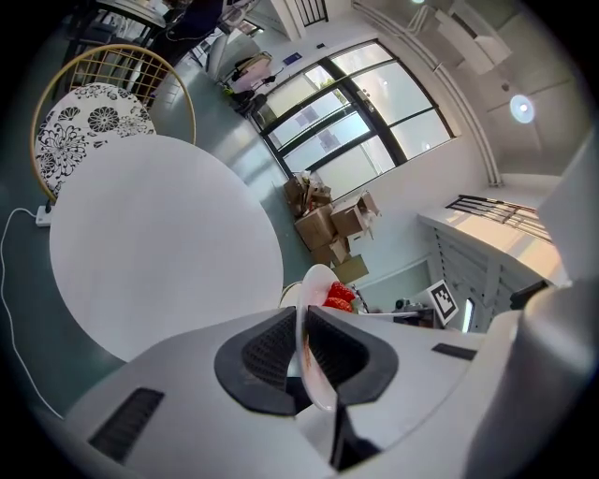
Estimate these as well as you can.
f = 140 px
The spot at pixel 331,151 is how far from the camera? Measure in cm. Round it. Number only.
298
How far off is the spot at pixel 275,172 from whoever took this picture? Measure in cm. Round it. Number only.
283
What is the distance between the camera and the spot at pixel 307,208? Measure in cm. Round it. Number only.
253
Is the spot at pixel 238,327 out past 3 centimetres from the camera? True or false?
true
